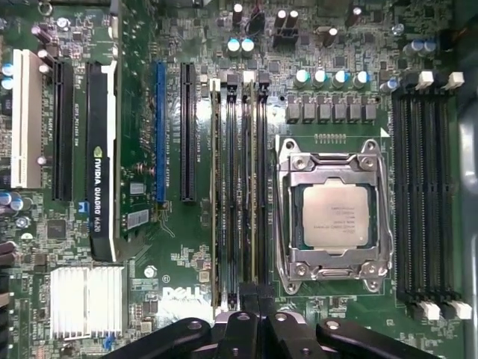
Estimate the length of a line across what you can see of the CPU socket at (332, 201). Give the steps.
True size ≈ 8.3 cm
Opposite edges: (331, 153), (334, 279)
Size in pixels = √((334 − 331)² + (279 − 153)²) = 126 px
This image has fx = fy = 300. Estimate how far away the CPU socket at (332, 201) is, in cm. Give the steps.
Depth = focal length × true size ÷ size in pixels = 300 × 8.3 ÷ 126 = 19.8 cm
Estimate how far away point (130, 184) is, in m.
0.14
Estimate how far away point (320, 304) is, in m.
0.20
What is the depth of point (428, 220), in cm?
19.9
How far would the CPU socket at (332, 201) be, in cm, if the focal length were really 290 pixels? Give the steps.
Depth = focal length × true size ÷ size in pixels = 290 × 8.3 ÷ 126 = 19.1 cm
